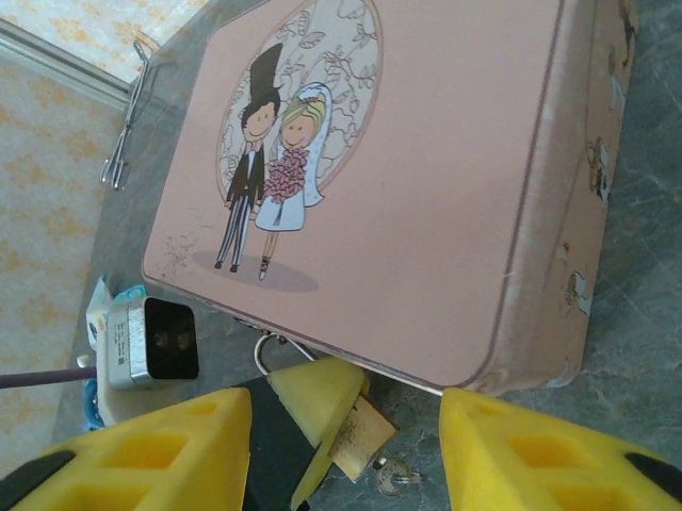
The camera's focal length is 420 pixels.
**What move in the plane at right angles to the fingers makes the tool tip face the key near 394,477 head-on, in cm?**
2.5 cm right and 12.3 cm down

**Determine the axial distance between the fingertips and the key near 394,477. Use cm.**
7.1 cm

